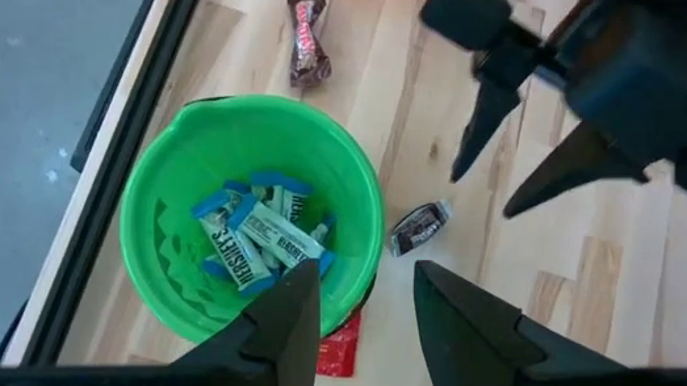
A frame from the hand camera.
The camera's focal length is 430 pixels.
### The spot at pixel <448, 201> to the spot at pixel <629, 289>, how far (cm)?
20.4 cm.

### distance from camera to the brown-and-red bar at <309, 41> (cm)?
41.1 cm.

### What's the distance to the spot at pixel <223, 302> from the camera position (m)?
0.322 m.

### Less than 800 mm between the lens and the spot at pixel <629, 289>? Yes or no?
Yes.

